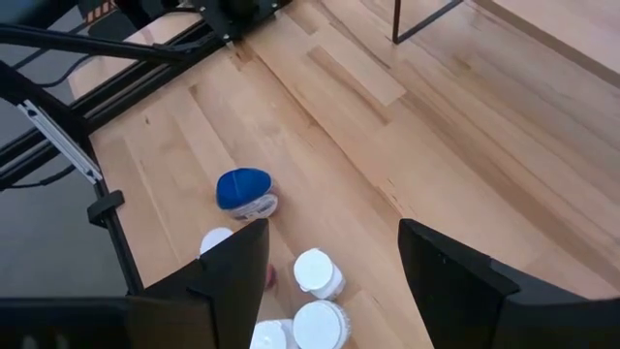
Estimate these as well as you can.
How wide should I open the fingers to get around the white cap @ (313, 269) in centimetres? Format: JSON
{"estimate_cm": 3.7}

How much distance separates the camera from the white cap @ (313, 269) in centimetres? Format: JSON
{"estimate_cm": 31.4}

